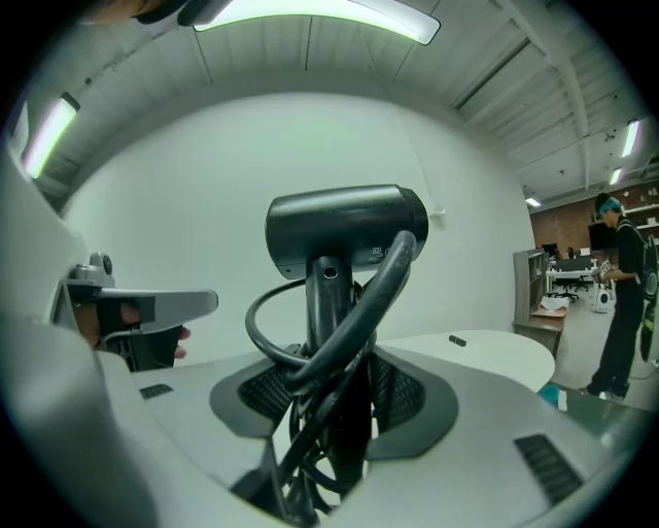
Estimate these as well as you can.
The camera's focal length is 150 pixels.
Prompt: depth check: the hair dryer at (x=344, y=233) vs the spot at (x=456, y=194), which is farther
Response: the spot at (x=456, y=194)

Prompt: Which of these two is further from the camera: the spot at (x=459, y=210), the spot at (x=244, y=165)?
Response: the spot at (x=459, y=210)

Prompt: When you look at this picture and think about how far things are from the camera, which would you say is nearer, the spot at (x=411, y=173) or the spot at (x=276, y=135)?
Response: the spot at (x=276, y=135)

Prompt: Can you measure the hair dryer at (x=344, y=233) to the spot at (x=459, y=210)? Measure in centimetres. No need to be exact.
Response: approx. 105 cm

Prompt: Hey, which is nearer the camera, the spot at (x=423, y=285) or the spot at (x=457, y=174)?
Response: the spot at (x=423, y=285)

